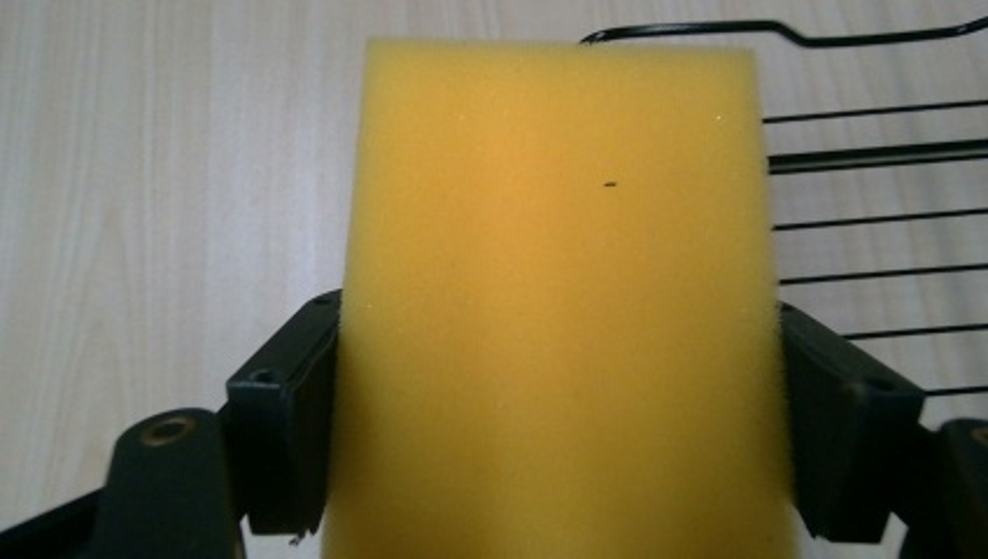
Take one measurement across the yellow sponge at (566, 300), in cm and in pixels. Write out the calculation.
Real span ≈ 6.6 cm
Edges: (346, 300), (772, 300)
Span in the image = 772 − 346 = 426 px
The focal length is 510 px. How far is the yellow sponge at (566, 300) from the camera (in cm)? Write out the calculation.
Distance from the camera = focal length × real span / span in the image = 510 × 6.6 / 426 = 7.9 cm
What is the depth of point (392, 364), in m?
0.08
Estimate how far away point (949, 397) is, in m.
0.18
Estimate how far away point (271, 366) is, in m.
0.07
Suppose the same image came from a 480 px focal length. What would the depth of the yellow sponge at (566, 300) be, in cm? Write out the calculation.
Distance from the camera = focal length × real span / span in the image = 480 × 6.6 / 426 = 7.4 cm
